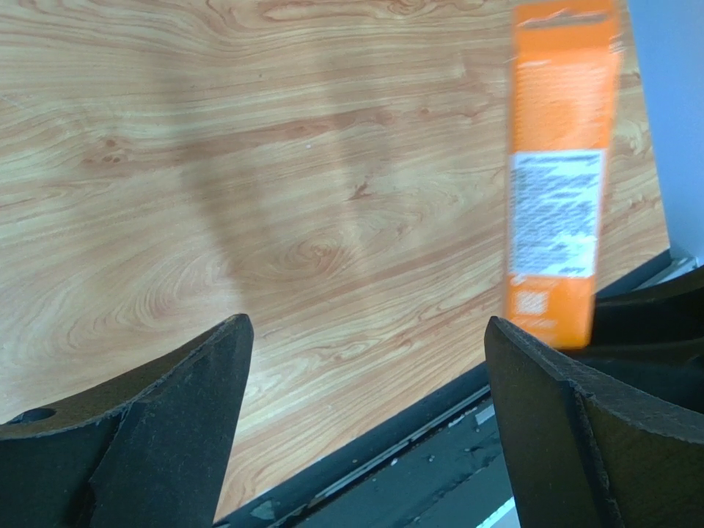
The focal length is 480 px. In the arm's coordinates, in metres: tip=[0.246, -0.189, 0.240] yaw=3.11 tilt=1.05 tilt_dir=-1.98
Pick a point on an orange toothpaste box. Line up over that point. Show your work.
Orange toothpaste box: pixel (567, 45)
Where the gripper would land: (200, 309)
Gap right in the picture ≈ 0.068 m
Gap up in the picture ≈ 0.100 m
Picture right, in the arm's axes = (cos(yaw), sin(yaw)) = (cos(3.11), sin(3.11)) = (-1.000, 0.032)
Picture up, in the arm's axes = (-sin(yaw), cos(yaw)) = (-0.032, -1.000)
Move = gap right × picture right + gap up × picture up = 0.068 × (-1.000, 0.032) + 0.100 × (-0.032, -1.000) = (-0.071, -0.098) m
Target = tip + move = (0.246, -0.189) + (-0.071, -0.098) = (0.175, -0.287) m
Length of the move = √((-0.071)² + (-0.098)²) = 0.121 m
Lined up to begin with (within 0.02 m)? 0.121 ≥ 0.02, so no
